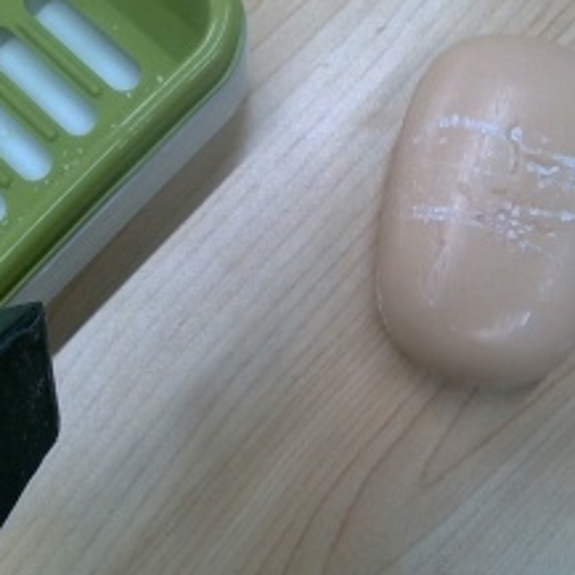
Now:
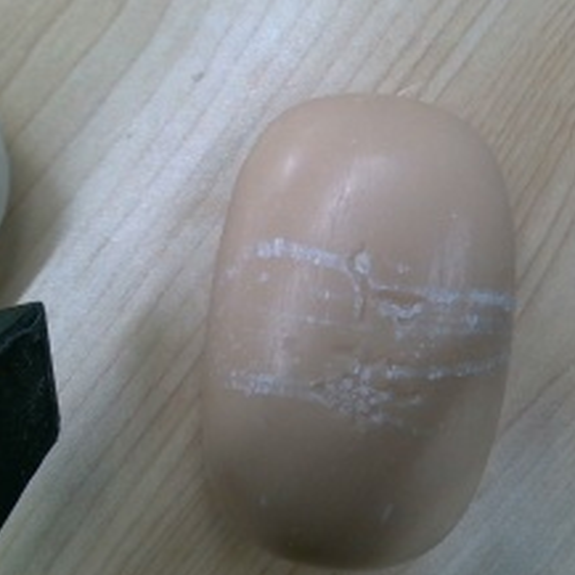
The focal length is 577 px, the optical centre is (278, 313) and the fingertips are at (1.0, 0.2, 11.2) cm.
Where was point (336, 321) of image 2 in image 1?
[495, 172]
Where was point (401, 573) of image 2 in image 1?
[519, 414]
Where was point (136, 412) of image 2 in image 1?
[312, 265]
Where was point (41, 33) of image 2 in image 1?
out of view
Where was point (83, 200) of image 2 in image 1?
[288, 106]
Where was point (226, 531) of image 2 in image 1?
[377, 365]
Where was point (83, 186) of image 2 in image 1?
[289, 97]
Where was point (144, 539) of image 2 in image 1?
[309, 366]
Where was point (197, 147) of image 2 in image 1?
[376, 77]
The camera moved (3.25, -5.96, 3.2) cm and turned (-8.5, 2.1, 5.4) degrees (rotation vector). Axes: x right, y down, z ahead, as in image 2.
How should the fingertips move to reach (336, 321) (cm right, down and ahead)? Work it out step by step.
In image 1: (495, 172)
Lens distortion: small
With the camera's turn undone = (495, 172) rotated by (8.5, -2.1, -5.4) degrees = (463, 60)
Parallax in y = 60 - 321 = -261 px
Pixels from centre = 60 - 313 = -253 px
Depth = (focal length * move down - pixels from centre * move ahead) / parallax = (577 * (-5.96) - (-253) * 3.2) / (-261) = (-3438.92 - (-809.6)) / (-261) = -2629.32 / (-261) = 10.1 cm
Right of the camera = (x - centre x) * depth / focal length = (336 - 278) * 10.1 / 577 = 1.0 cm
Down from the camera = (y - centre y) * depth / focal length = (321 - 313) * 10.1 / 577 = 0.1 cm
From the fingertips = (right, down, depth) - fingertips = (1.0, 0.1, 10.1) - (1.0, 0.2, 11.2) = (0.0, -0.1, -1.1) cm
Between the fingers? yes
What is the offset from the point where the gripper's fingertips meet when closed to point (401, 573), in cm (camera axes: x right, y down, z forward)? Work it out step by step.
In image 1: (519, 414)
Lens distortion: small
With the camera's turn undone = (519, 414) rotated by (8.5, -2.1, -5.4) degrees = (496, 305)
Parallax in y = 305 - 573 = -268 px
Pixels from centre = 305 - 313 = -8 px
Depth = (focal length * move down - pixels from centre * move ahead) / parallax = (577 * (-5.96) - (-8) * 3.2) / (-268) = (-3438.92 - (-25.6)) / (-268) = -3413.32 / (-268) = 12.7 cm
Right of the camera = (x - centre x) * depth / focal length = (401 - 278) * 12.7 / 577 = 2.7 cm
Down from the camera = (y - centre y) * depth / focal length = (573 - 313) * 12.7 / 577 = 5.7 cm
From the fingertips = (right, down, depth) - fingertips = (2.7, 5.7, 12.7) - (1.0, 0.2, 11.2) = (1.7, 5.5, 1.5) cm
Between the fingers? no
